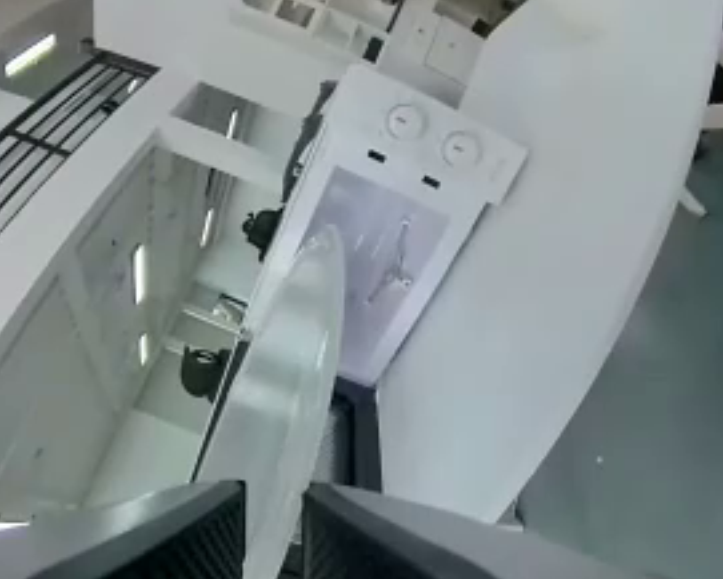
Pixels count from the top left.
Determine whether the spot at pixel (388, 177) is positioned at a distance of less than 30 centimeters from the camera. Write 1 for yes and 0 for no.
0

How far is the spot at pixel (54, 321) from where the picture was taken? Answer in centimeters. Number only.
276.0

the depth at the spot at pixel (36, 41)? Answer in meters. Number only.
3.110

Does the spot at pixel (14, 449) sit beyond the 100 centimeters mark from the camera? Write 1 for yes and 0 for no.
1

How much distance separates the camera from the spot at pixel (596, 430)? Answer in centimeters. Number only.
107.4

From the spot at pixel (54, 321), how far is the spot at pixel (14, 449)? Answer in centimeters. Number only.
127.8

